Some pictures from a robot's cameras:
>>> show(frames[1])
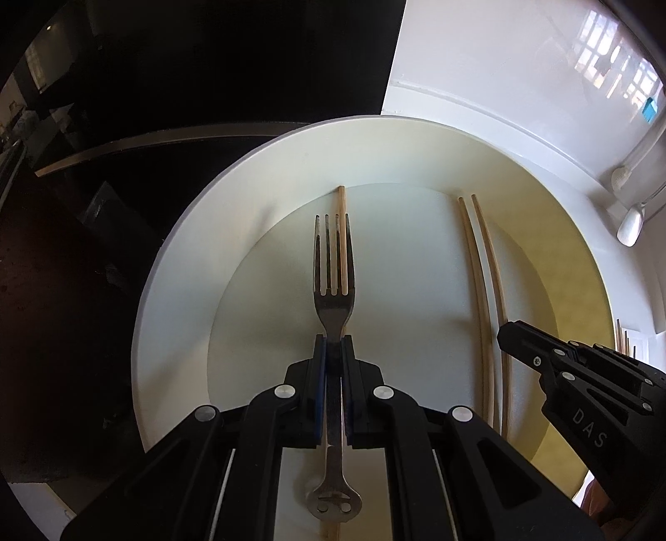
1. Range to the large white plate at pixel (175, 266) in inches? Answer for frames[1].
3.9 inches
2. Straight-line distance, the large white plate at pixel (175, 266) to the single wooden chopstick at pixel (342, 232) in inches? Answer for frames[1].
3.9 inches
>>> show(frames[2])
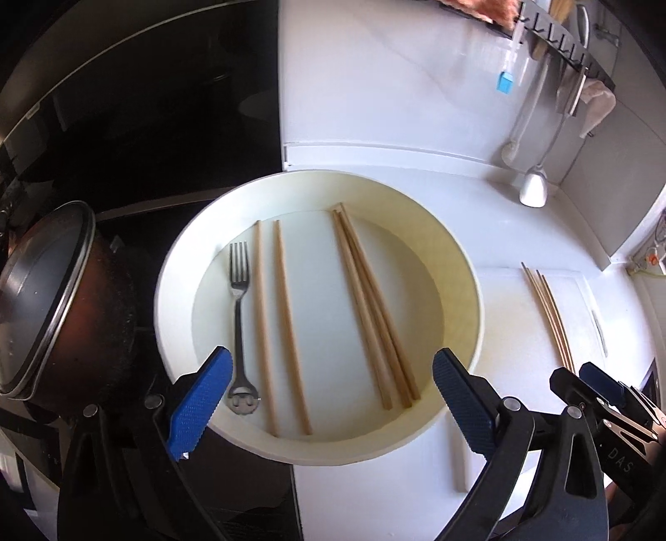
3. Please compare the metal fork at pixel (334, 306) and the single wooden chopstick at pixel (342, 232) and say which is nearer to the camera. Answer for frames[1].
the metal fork
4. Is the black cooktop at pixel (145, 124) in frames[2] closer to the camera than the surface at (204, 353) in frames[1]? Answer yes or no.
no
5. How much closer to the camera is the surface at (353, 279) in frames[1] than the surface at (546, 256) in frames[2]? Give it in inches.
8.3 inches
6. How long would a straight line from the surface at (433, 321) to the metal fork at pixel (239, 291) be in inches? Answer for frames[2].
8.0 inches
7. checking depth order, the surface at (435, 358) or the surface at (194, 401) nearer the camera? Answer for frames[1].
the surface at (194, 401)
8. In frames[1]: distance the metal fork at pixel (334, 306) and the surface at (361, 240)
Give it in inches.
2.0 inches
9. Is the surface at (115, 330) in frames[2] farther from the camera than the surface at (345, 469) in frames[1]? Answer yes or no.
yes
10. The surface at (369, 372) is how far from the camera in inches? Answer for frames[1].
3.4 inches
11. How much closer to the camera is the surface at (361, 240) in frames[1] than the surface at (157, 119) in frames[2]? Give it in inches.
2.9 inches
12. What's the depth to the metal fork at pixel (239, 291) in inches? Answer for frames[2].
9.8 inches
